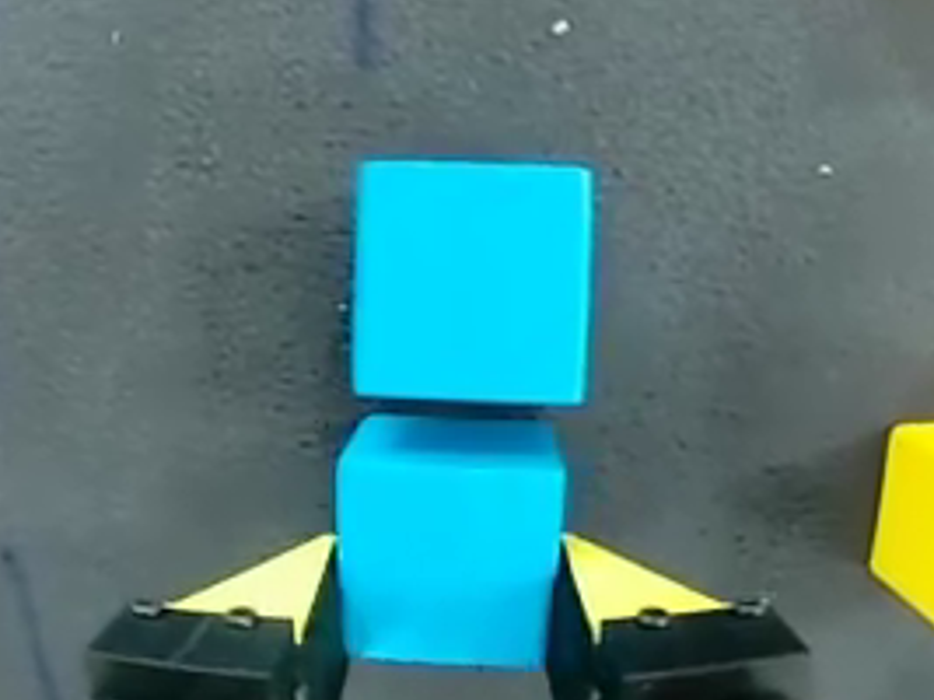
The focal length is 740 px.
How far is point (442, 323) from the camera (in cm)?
9.1
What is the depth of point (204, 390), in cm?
12.4
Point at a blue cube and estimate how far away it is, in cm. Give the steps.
Position in the image: (449, 540)
Edge pixels: (337, 536), (558, 546)
Span in pixels = √((558 − 337)² + (546 − 536)²) = 221 px
Actual span ≈ 3.0 cm
Distance from the camera = focal length × actual span / span in pixels = 740 × 3.0 / 221 = 10.0 cm
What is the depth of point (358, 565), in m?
0.096
